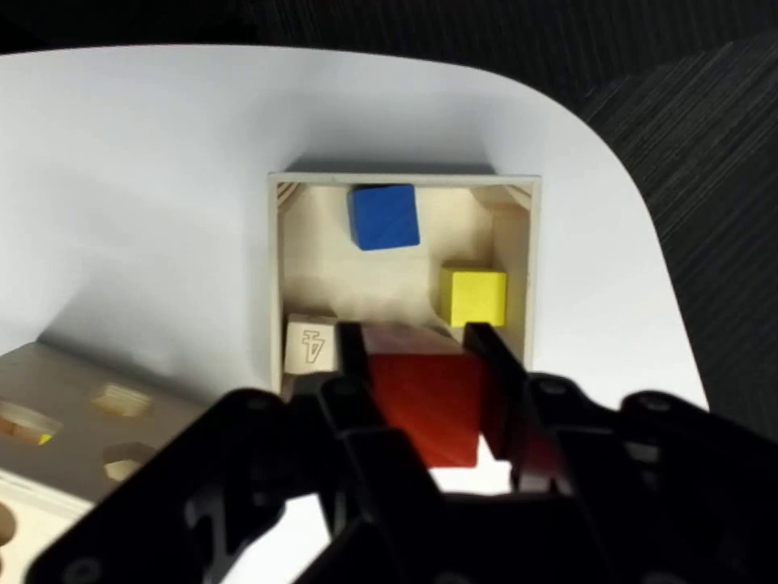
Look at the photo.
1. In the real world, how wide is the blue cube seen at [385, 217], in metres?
0.033 m
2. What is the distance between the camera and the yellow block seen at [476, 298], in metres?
0.327 m
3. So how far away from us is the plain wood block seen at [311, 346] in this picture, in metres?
0.326 m
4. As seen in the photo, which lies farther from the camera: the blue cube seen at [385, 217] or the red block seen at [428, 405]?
the blue cube
